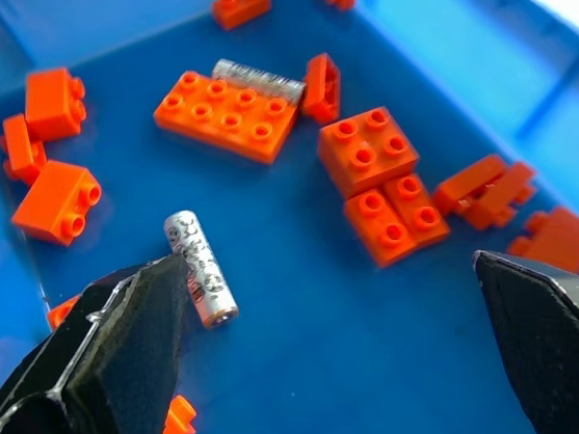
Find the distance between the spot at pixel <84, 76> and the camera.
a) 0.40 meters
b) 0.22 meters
b)
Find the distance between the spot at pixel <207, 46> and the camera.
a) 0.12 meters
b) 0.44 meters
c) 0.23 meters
c)
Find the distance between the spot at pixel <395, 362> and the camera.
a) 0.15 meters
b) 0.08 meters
a)
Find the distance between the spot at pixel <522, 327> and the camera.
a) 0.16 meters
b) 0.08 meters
b)
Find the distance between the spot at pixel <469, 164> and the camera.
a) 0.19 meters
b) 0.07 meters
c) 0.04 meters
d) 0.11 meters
a)
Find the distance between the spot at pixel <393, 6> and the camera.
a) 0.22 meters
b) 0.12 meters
a)
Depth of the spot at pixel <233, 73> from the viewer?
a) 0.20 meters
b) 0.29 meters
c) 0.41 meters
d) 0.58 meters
a)
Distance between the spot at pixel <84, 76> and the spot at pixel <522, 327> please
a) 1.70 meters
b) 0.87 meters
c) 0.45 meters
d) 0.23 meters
d)
